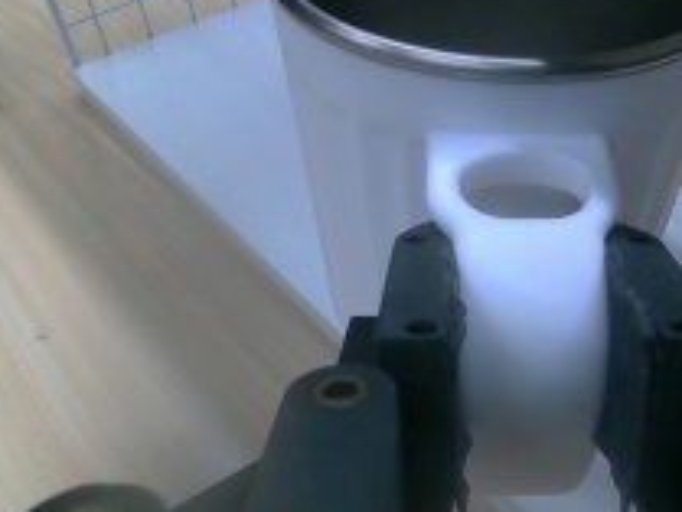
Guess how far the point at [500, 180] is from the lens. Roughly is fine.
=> About 98 millimetres
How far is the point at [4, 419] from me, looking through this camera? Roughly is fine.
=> About 259 millimetres
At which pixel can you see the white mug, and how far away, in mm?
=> [504, 76], 88 millimetres
